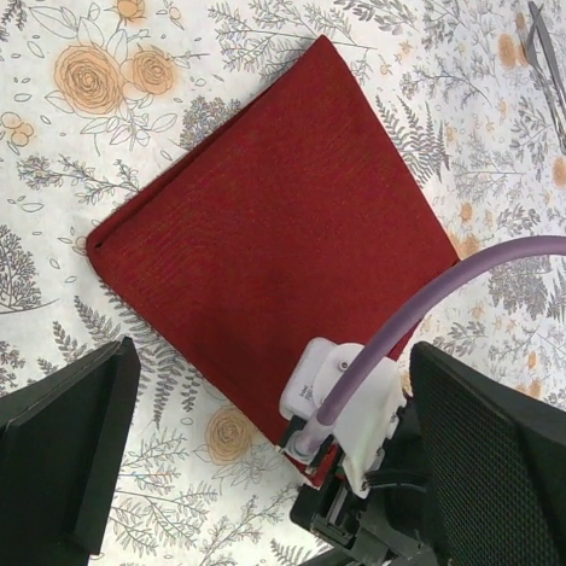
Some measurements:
Operator: Is the cloth at (273, 246) less than 300 millimetres from where the fingers end? Format: JSON
Robot: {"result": true}
